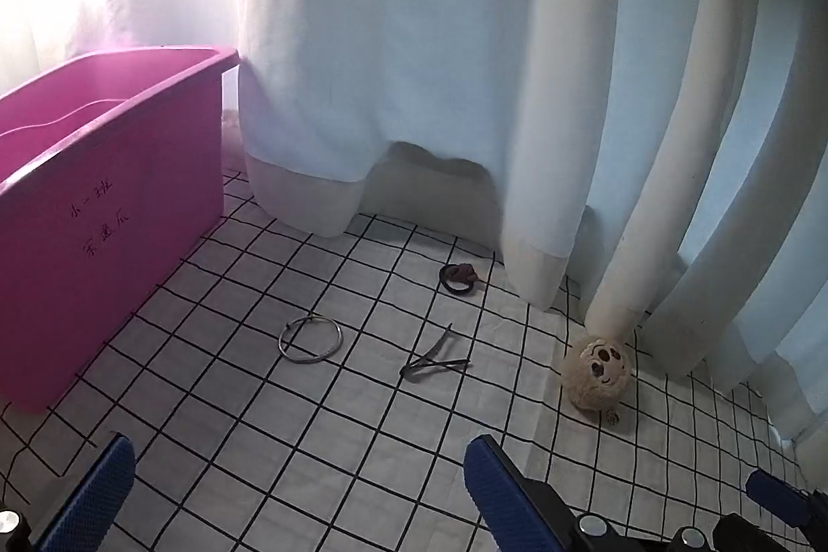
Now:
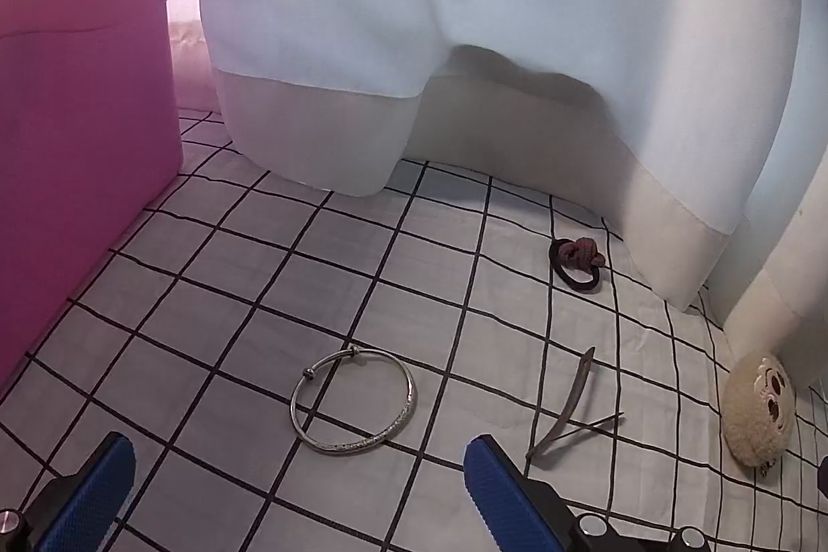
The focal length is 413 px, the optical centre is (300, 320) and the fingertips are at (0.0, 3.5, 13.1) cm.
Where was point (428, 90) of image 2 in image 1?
[372, 174]
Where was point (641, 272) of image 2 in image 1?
[513, 286]
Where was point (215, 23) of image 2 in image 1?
[248, 127]
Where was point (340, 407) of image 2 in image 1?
[302, 342]
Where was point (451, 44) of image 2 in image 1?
[389, 142]
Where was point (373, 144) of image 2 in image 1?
[337, 207]
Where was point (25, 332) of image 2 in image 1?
[134, 298]
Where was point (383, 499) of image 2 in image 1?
[320, 385]
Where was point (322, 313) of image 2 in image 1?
[298, 298]
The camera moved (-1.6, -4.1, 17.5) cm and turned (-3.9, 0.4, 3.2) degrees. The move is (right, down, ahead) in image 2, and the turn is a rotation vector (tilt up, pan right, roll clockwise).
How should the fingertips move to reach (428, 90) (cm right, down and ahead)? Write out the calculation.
In image 1: (372, 174)
Lens distortion: too large to triangulate
Depth by eye ~ 23.1 cm
Right of the camera ~ 8.4 cm
Down from the camera ~ -15.0 cm
From the fingertips = (right, down, depth) - fingertips = (8.4, -15.0, 23.1) - (0.0, 3.5, 13.1) = (8.4, -18.5, 10.0) cm
Between the fingers? no
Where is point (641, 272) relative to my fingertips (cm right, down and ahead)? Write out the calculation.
In image 1: (513, 286)
Lens distortion: too large to triangulate
Depth by eye ~ 20.5 cm
Right of the camera ~ 22.9 cm
Down from the camera ~ -3.2 cm
From the fingertips = (right, down, depth) - fingertips = (22.9, -3.2, 20.5) - (0.0, 3.5, 13.1) = (22.9, -6.7, 7.4) cm
Between the fingers? no
